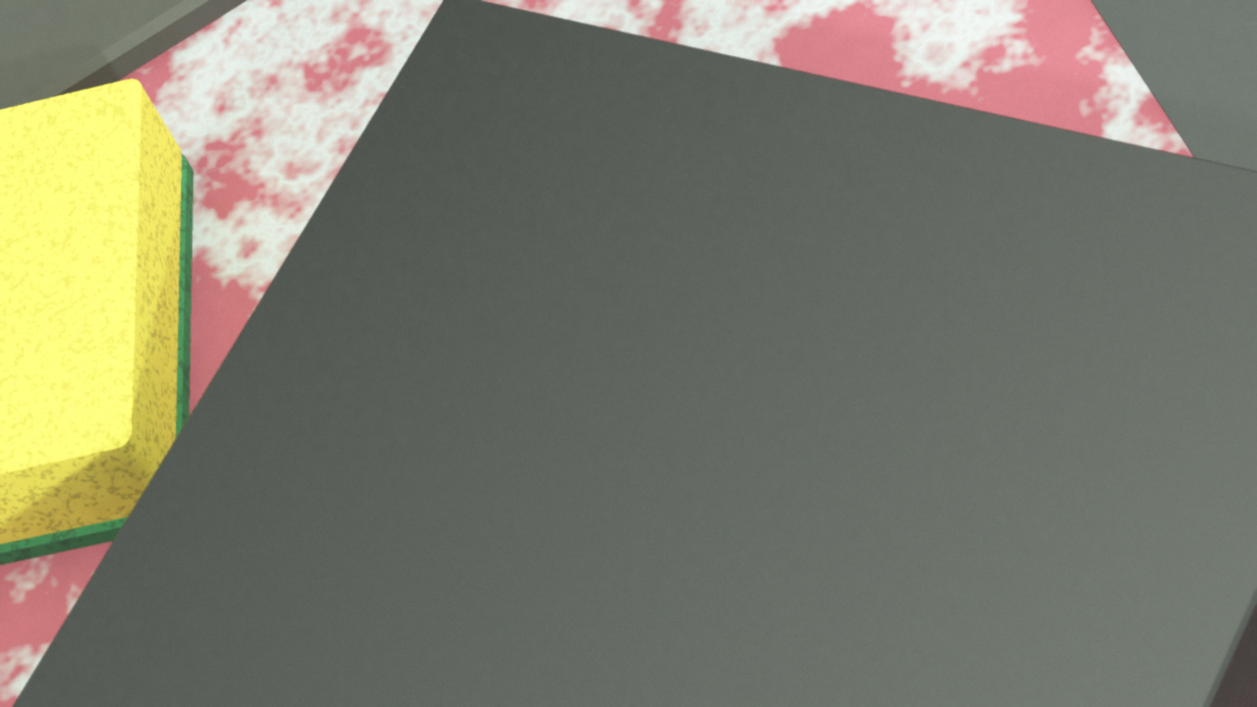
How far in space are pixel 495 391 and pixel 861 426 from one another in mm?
70

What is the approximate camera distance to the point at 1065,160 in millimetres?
668

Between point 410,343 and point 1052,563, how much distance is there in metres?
0.13

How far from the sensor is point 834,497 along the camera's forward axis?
64.1cm

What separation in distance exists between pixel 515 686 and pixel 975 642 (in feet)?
0.26

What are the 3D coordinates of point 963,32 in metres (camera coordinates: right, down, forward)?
(0.068, -0.065, 0.753)

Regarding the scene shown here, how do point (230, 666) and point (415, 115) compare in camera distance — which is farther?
point (415, 115)

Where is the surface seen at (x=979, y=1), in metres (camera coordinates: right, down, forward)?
(0.071, -0.071, 0.757)

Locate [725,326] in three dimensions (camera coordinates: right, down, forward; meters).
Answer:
(0.017, -0.005, 0.669)

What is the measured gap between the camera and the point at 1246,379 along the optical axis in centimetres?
63.1

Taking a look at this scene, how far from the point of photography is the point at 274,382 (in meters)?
0.69

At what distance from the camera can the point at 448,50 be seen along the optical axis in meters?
0.73

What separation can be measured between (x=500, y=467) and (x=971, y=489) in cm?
8.7

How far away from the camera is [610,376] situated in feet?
2.20

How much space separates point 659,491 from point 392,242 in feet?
0.28

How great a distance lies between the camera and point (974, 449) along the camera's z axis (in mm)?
638

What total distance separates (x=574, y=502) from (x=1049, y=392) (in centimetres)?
8.5

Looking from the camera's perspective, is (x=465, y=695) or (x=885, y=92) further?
(x=885, y=92)

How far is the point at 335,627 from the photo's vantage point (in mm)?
655

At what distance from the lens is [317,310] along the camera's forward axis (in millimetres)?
698
